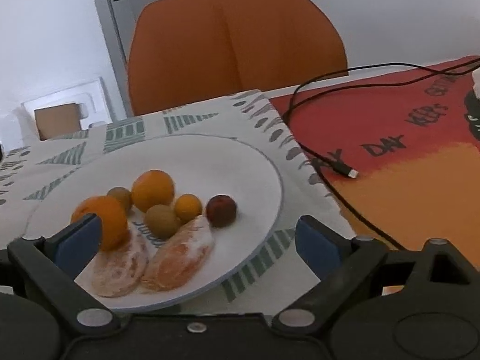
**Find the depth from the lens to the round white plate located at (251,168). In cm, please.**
28

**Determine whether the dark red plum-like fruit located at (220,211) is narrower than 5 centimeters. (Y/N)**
Y

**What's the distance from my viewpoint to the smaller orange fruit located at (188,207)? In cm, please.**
26

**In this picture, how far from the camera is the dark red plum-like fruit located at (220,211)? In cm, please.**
26

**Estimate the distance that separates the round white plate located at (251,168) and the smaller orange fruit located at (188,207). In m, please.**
0.06

